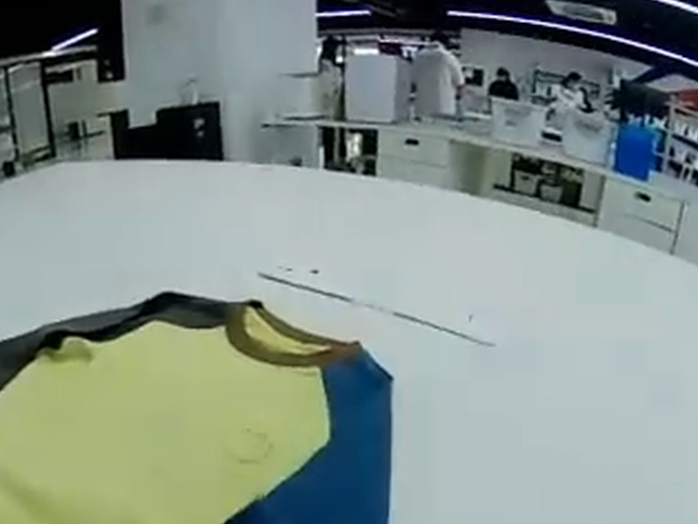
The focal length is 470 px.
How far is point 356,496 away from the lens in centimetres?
24.9

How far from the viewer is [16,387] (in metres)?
0.308

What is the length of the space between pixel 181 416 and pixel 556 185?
15.792ft

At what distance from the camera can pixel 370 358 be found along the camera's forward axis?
38.6cm

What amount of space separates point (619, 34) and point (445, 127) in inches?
195.88

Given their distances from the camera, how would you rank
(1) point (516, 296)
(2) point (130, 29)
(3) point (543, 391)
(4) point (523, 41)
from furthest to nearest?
(4) point (523, 41)
(2) point (130, 29)
(1) point (516, 296)
(3) point (543, 391)

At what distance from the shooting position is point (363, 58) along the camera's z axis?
2.382 metres

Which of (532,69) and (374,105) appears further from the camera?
(532,69)

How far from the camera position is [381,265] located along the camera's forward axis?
1.951 ft

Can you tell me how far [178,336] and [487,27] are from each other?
6926mm

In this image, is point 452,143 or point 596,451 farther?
point 452,143

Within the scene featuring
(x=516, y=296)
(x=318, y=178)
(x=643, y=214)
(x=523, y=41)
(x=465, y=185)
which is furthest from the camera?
(x=523, y=41)

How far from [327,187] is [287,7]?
8.758 ft

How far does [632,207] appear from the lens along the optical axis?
1903 millimetres

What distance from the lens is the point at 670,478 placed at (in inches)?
10.55

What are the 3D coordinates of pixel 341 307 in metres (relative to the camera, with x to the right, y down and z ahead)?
(-0.008, 0.047, 0.484)

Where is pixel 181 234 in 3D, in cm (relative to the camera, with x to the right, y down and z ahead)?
(-25.4, -4.9, 69.0)

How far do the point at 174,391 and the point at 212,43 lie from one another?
284.3 centimetres

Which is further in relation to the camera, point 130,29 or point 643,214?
point 130,29

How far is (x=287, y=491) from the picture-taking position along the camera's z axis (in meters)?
0.243

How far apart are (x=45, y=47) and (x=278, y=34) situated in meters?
3.912

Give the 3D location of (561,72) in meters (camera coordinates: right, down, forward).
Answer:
(2.928, -2.737, 5.641)

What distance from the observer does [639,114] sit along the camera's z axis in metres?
4.566
